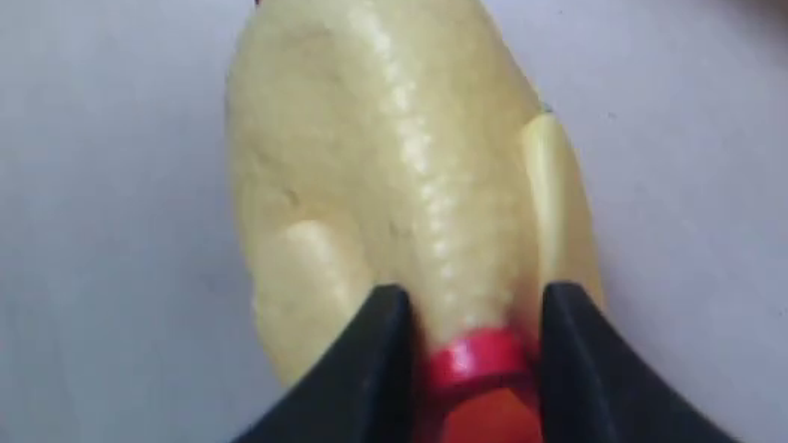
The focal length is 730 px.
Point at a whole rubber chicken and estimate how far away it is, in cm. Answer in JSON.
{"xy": [399, 156], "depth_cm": 12.1}
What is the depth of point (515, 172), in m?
0.125
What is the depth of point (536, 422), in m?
0.115
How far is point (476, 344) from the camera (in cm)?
10.6
